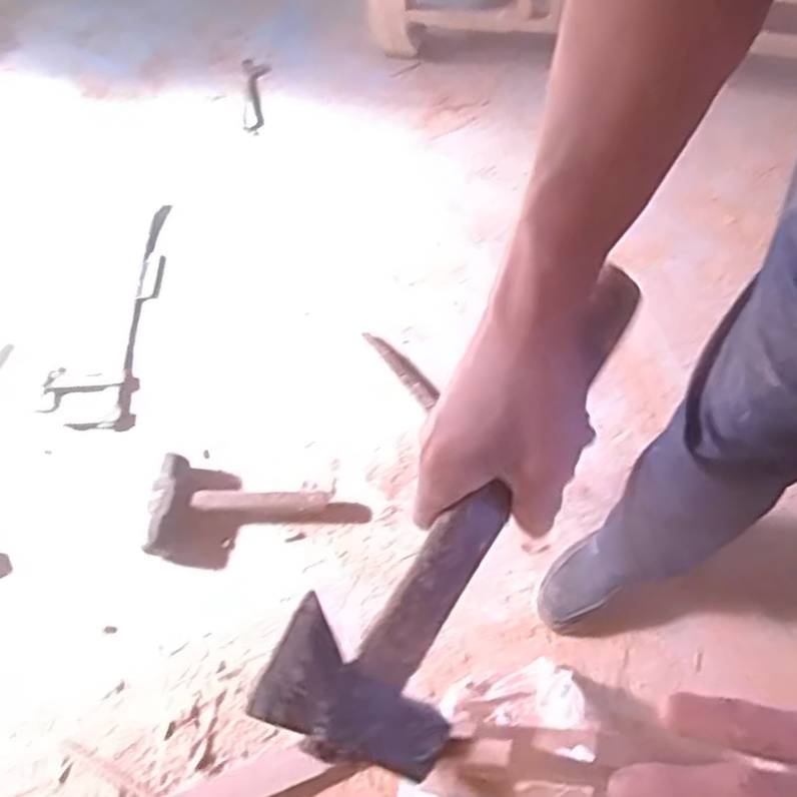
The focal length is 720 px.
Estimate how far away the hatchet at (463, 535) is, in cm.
36.7
